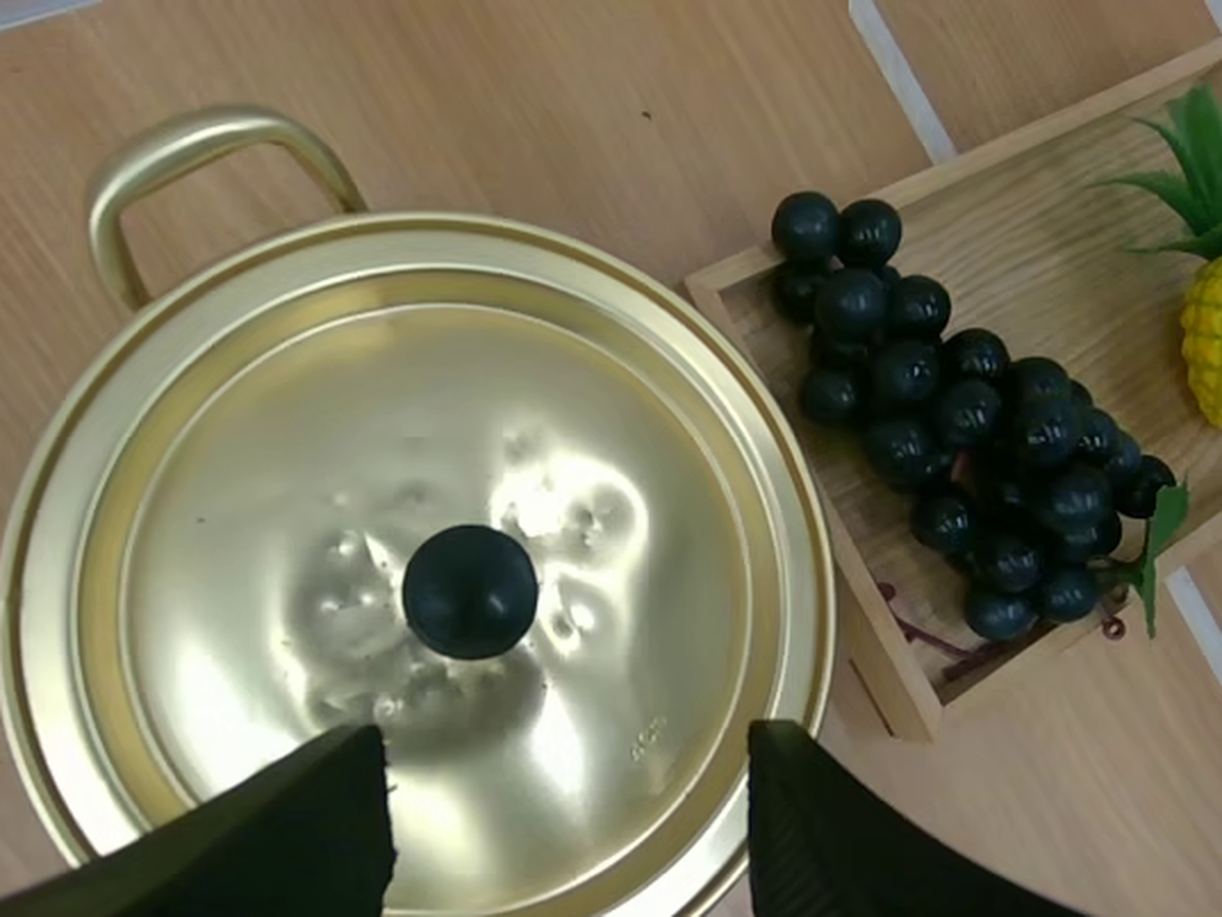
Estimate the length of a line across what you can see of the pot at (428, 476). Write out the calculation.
Physical span ≈ 17.2 cm
Edge pixels: (22, 492), (826, 690)
Span in pixels = √((826 − 22)² + (690 − 492)²) = 828 px
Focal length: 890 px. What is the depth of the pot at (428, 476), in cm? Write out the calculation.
Distance from the camera = focal length × physical span ÷ span in pixels = 890 × 17.2 ÷ 828 = 18.5 cm
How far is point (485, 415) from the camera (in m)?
0.197
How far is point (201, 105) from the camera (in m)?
0.258
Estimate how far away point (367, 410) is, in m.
0.192
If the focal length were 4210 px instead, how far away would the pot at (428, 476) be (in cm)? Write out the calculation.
Distance from the camera = focal length × physical span ÷ span in pixels = 4210 × 17.2 ÷ 828 = 87.5 cm
